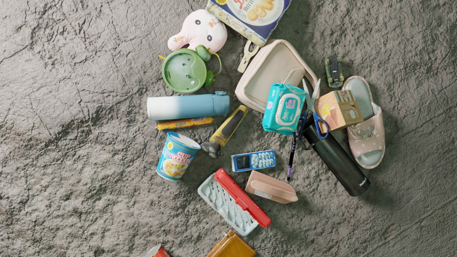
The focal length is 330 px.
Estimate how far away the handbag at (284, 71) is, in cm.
90.6
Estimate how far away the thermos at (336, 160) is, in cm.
92.7
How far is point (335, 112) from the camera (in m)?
0.851
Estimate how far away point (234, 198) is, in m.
0.848
